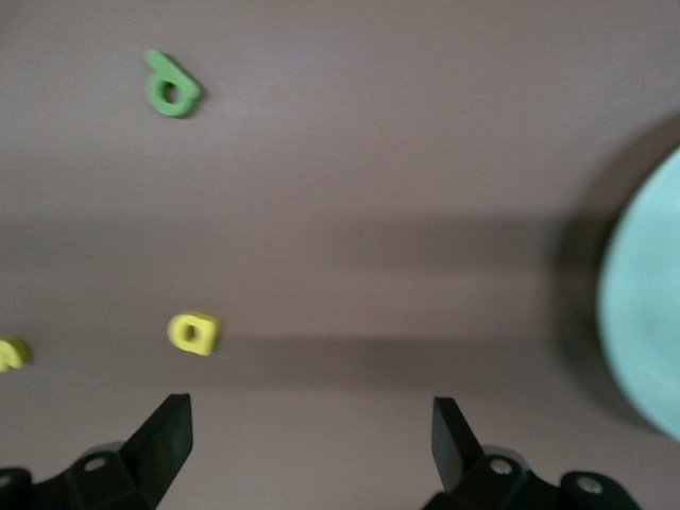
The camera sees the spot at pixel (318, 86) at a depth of 219 mm.
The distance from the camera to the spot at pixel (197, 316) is 248 mm.
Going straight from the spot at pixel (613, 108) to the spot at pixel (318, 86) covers 153 mm.
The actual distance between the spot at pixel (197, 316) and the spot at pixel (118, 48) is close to 156 mm.
